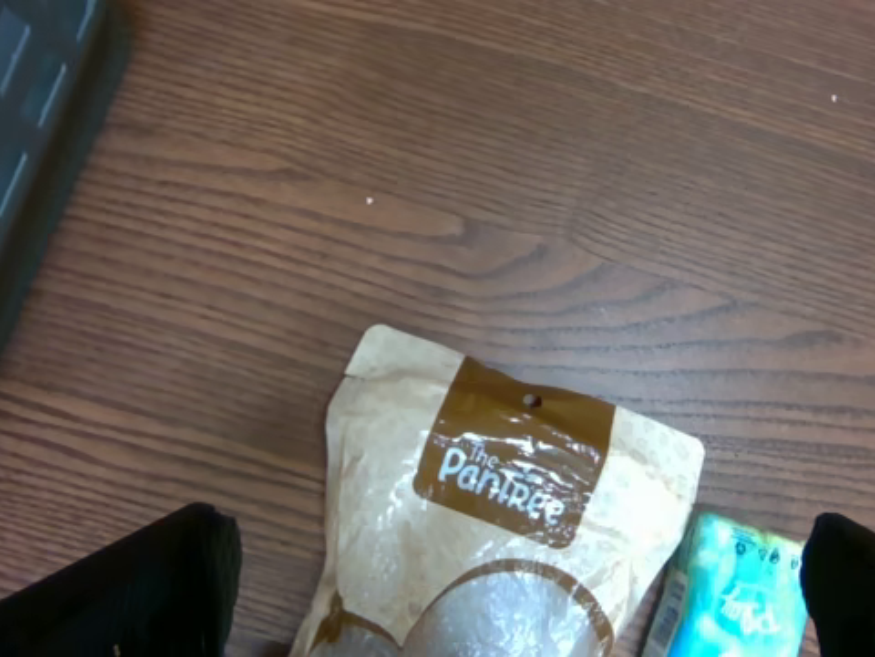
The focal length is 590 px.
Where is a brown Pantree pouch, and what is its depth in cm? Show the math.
Pixel: (511, 490)
Opposite edges: (327, 489), (677, 542)
Apparent size = √((677 - 327)² + (542 - 489)²) = 354 px
Actual size ≈ 14.1 cm
Depth = focal length × actual size / apparent size = 590 × 14.1 / 354 = 23.5 cm
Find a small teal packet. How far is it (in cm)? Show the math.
Pixel: (730, 612)
Opposite edges: (665, 582), (803, 623)
Apparent size = √((803 - 665)² + (623 - 582)²) = 144 px
Actual size ≈ 5.5 cm
Depth = focal length × actual size / apparent size = 590 × 5.5 / 144 = 22.5 cm
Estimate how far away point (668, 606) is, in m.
0.239
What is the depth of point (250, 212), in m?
0.263
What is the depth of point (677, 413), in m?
0.268
